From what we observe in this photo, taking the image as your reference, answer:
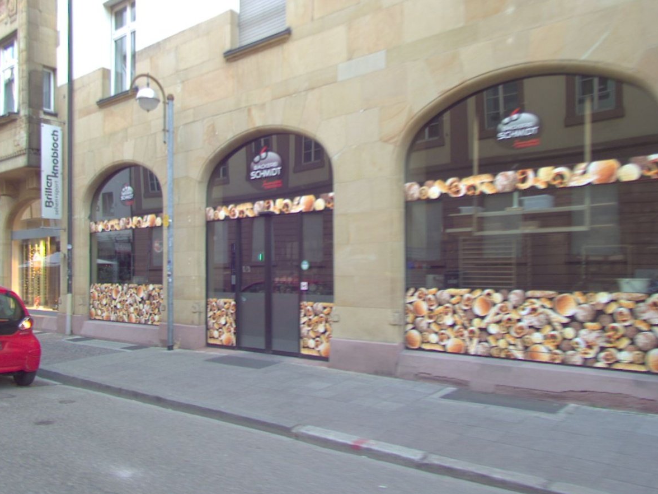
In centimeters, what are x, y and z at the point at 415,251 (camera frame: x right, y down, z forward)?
(120, 7, 800)

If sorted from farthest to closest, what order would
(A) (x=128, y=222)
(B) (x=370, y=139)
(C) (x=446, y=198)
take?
(A) (x=128, y=222), (B) (x=370, y=139), (C) (x=446, y=198)

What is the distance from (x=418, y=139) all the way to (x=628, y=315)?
344 cm

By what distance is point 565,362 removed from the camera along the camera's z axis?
6484mm

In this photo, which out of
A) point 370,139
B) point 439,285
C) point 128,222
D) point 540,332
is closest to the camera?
point 540,332

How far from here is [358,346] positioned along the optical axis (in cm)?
781

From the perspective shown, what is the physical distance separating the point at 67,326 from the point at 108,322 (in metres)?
1.25

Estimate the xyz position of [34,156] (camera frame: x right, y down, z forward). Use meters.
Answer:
(-6.98, -2.09, 12.76)

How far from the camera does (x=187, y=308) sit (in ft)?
32.9

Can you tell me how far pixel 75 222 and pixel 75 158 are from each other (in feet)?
4.74

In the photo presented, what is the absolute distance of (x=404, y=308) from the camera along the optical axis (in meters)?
7.56

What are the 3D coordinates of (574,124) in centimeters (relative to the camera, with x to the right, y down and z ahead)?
(382, -186, 919)

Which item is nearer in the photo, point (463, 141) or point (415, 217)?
point (415, 217)

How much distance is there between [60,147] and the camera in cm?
1293

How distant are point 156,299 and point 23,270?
6.52 metres

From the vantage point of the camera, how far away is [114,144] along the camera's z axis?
458 inches

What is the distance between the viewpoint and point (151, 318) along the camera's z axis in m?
11.0

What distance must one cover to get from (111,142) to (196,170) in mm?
2931

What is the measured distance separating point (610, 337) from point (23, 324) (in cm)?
749

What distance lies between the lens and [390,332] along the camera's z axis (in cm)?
754

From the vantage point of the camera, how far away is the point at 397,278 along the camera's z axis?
24.8ft

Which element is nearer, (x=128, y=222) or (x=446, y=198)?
(x=446, y=198)

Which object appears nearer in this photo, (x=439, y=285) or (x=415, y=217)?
(x=415, y=217)
